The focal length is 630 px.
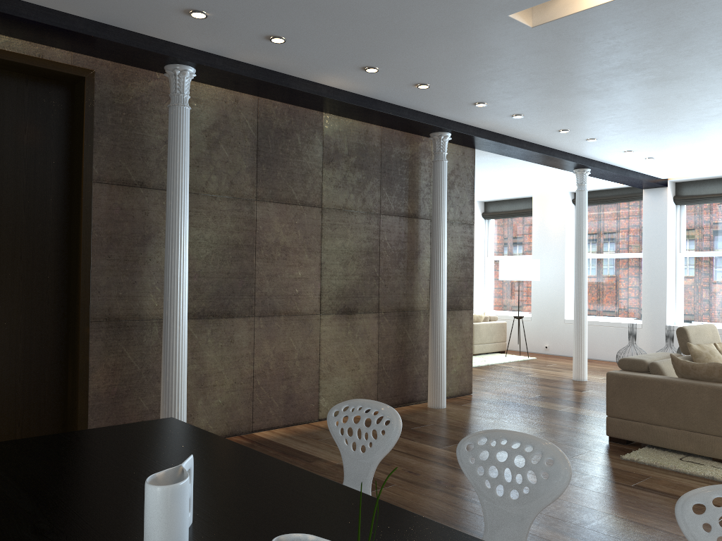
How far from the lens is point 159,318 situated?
482 cm

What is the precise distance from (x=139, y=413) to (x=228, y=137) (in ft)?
7.61

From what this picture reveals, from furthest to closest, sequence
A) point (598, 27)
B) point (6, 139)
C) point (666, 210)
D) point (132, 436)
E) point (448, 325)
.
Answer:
point (666, 210)
point (448, 325)
point (6, 139)
point (598, 27)
point (132, 436)

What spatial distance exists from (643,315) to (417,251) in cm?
543

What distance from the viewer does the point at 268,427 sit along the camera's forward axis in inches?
216

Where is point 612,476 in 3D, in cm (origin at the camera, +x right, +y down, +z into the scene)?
(173, 142, 431)

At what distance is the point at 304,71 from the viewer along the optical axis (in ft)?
16.4

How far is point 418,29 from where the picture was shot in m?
4.14

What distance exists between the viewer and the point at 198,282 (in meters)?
5.03

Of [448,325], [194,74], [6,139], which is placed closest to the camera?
[6,139]

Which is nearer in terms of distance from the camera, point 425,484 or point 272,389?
point 425,484

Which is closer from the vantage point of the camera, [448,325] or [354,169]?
[354,169]

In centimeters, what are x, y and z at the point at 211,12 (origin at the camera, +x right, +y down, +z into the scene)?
(-93, -162, 392)

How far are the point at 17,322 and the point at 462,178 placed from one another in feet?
15.8

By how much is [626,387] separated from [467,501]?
2.10 meters

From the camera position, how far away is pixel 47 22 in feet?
12.8

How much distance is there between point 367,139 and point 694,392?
3.66 meters

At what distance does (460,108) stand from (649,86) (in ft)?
5.41

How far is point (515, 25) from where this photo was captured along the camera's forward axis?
4.04 metres

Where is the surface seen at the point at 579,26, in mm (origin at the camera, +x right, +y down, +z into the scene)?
(1413, -1582, 4048)

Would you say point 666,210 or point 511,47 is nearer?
point 511,47

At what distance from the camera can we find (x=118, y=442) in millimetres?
2257

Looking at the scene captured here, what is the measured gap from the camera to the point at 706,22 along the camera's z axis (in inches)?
156
